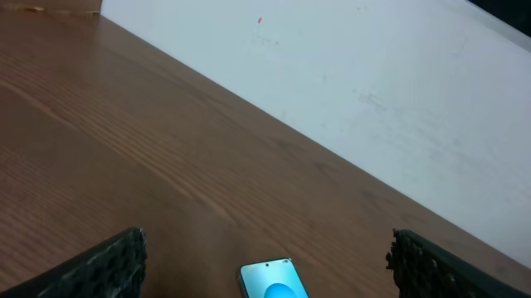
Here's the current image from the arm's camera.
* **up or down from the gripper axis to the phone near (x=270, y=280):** down
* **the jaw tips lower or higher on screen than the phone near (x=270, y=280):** higher
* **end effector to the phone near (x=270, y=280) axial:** 11.5 centimetres
